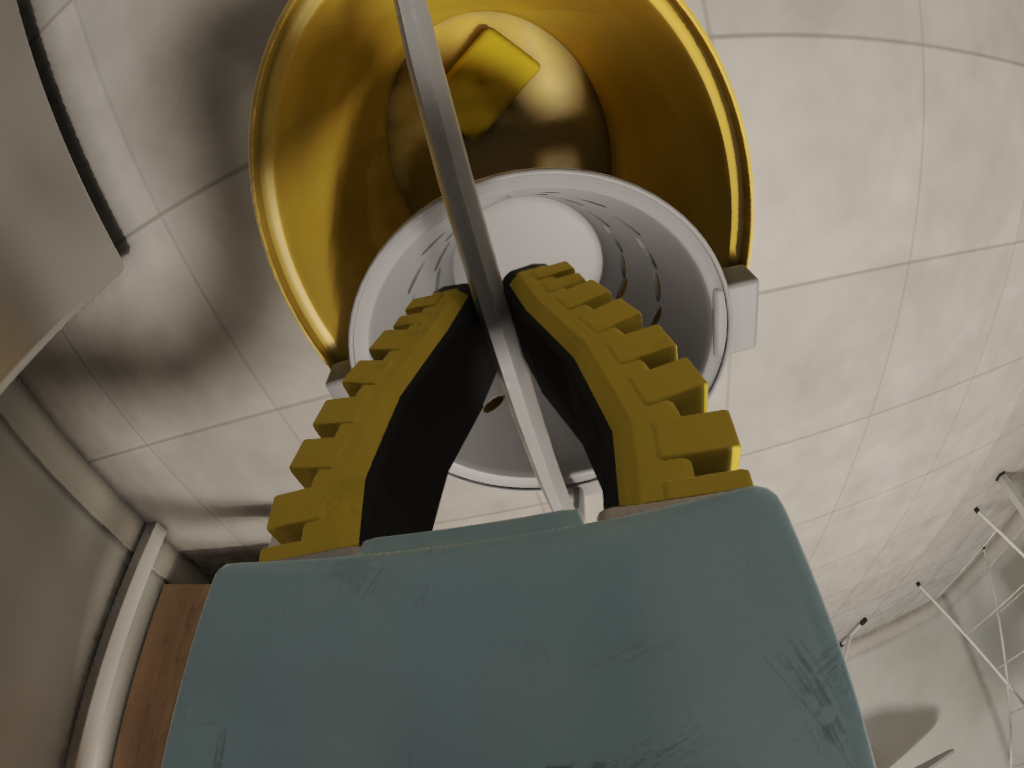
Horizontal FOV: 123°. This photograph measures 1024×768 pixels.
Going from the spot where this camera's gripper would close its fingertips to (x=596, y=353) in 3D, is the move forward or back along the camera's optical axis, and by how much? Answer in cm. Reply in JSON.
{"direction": "back", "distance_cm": 4.7}

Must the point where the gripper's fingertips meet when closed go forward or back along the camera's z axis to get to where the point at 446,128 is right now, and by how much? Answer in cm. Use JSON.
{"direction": "back", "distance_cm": 3.6}

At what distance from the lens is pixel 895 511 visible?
0.996m

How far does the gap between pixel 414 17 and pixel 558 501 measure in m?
0.168

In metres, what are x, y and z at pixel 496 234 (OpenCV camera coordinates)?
(-0.012, -0.114, 0.351)

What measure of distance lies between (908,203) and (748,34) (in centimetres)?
34.9

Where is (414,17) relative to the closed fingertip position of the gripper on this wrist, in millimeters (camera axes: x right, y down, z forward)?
(-21, -75, -45)

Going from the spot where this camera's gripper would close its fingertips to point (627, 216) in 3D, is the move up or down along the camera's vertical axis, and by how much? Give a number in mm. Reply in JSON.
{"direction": "up", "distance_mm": 77}

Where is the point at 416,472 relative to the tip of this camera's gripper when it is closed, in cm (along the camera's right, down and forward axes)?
(-1.7, 3.7, -4.0)

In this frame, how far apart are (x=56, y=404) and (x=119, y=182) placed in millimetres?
530

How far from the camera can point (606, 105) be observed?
0.402 metres

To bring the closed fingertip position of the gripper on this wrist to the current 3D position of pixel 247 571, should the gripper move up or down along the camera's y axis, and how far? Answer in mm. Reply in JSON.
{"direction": "down", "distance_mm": 44}

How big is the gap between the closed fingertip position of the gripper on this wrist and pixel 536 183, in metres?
0.100

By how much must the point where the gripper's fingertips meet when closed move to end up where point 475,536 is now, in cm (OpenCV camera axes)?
(-0.2, 3.8, -8.0)

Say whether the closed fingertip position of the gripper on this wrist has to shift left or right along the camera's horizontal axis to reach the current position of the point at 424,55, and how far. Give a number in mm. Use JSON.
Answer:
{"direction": "left", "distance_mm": 18}

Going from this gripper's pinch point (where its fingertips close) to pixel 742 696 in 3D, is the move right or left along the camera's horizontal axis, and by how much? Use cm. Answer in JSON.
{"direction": "right", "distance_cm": 2.3}

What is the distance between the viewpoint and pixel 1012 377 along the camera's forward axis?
708 millimetres

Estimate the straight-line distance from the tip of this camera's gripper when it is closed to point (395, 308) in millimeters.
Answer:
157

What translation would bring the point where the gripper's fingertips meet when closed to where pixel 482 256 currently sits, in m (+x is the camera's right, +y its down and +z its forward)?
(-0.004, -0.014, -0.022)

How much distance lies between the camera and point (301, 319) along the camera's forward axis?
27.0 centimetres
